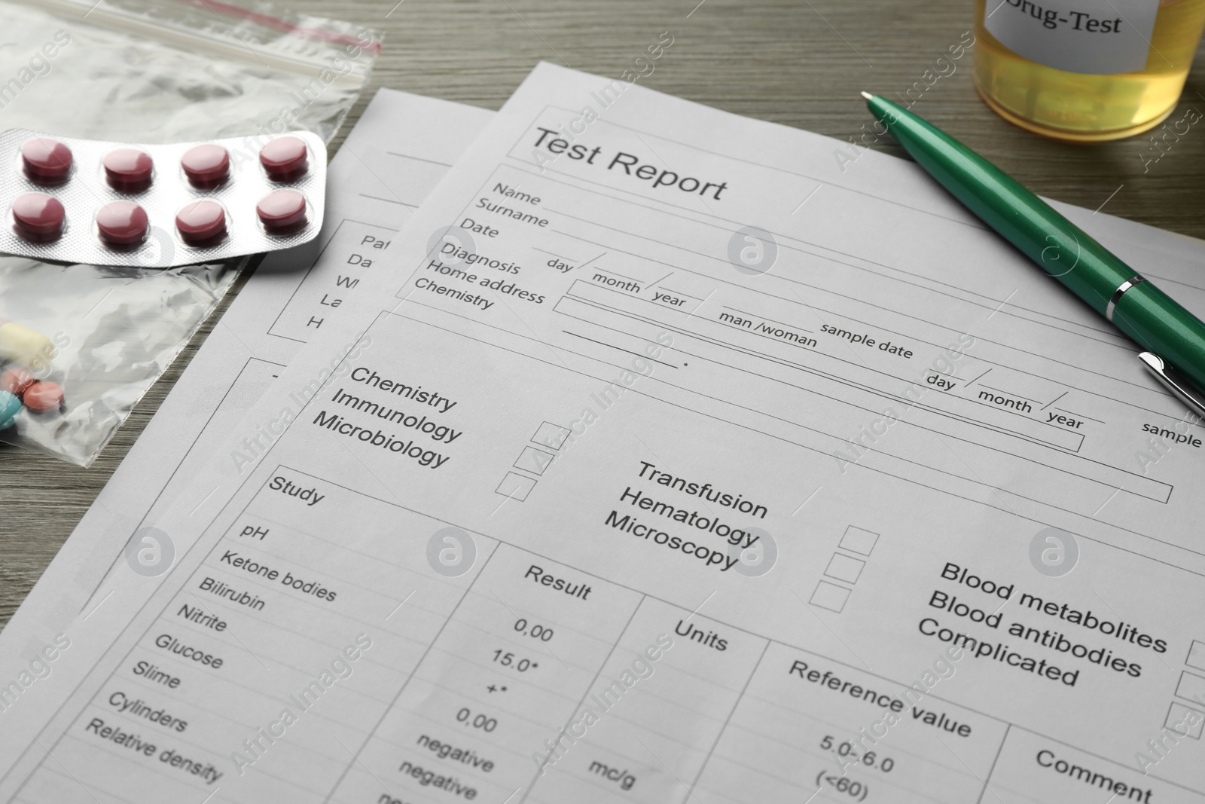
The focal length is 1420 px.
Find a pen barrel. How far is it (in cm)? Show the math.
Pixel: (1010, 209)
Edges: (870, 100), (1116, 288)
Apparent span = √((1116 - 870)² + (288 - 100)²) = 310 px
Real span ≈ 6.2 cm
Depth = focal length × real span / apparent span = 1420 × 6.2 / 310 = 28.4 cm
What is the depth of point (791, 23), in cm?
33.5
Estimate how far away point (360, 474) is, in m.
0.26
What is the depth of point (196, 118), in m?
0.31
